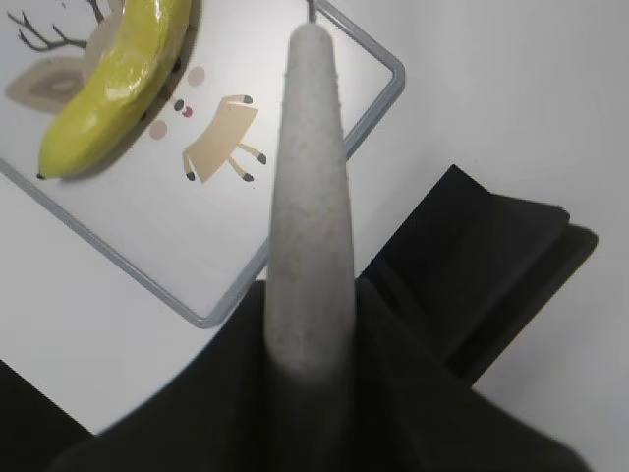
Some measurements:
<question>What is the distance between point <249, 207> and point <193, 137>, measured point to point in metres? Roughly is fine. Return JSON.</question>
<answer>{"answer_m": 0.06}</answer>
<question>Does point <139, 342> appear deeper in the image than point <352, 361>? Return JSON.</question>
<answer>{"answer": true}</answer>
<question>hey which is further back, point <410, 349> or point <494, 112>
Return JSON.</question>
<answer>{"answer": "point <494, 112>"}</answer>
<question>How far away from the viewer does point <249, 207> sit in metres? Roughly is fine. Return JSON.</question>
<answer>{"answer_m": 0.32}</answer>
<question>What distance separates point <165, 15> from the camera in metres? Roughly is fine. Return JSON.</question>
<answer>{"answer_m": 0.28}</answer>
